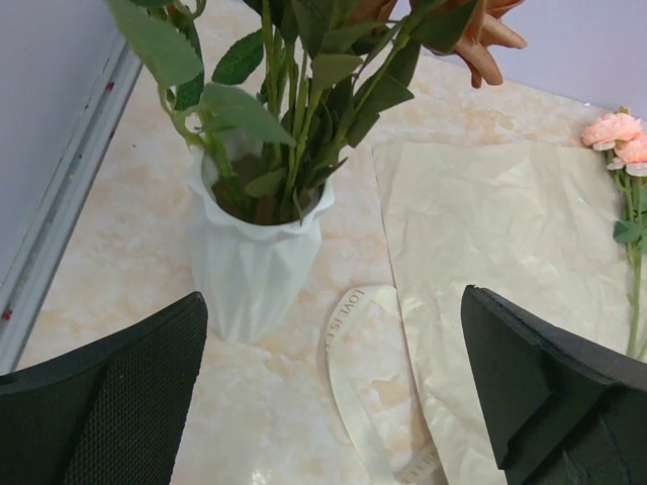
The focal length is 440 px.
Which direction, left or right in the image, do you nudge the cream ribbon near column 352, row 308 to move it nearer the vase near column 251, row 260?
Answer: left
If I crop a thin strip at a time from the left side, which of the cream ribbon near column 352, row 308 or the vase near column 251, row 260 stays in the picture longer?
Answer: the cream ribbon
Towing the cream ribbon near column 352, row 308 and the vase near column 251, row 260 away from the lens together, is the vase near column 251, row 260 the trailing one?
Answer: yes
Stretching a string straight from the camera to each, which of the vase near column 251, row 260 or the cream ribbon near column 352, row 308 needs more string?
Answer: the cream ribbon
